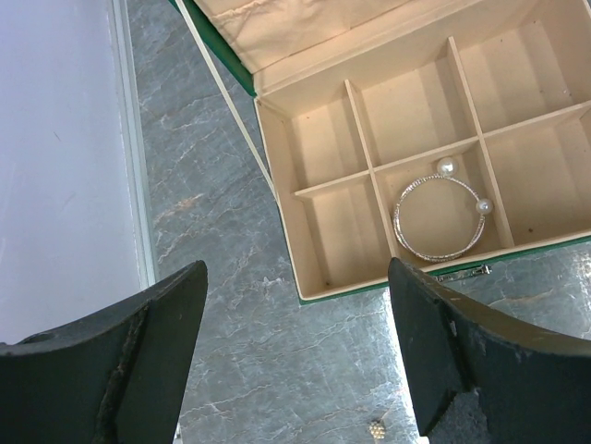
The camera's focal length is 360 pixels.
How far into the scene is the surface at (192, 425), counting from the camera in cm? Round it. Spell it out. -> thirty-six centimetres
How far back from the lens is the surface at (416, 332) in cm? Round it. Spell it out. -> eleven centimetres
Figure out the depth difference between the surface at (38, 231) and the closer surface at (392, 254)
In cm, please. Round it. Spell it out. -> eight centimetres
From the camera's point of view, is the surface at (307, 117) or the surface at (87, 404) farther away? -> the surface at (307, 117)
